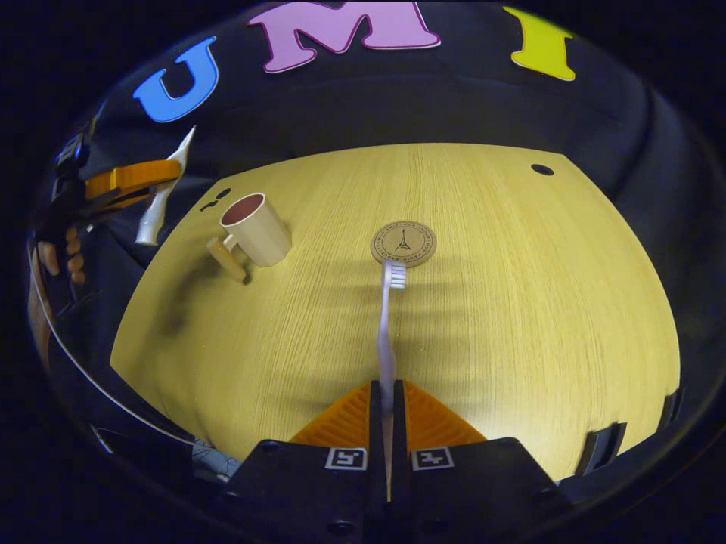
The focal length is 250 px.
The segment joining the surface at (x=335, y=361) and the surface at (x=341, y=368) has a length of 0.4 in.
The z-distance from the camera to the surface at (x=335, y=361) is 9.7 in.
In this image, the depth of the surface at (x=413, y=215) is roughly 14.7 in.
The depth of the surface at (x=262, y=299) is 12.9 in.
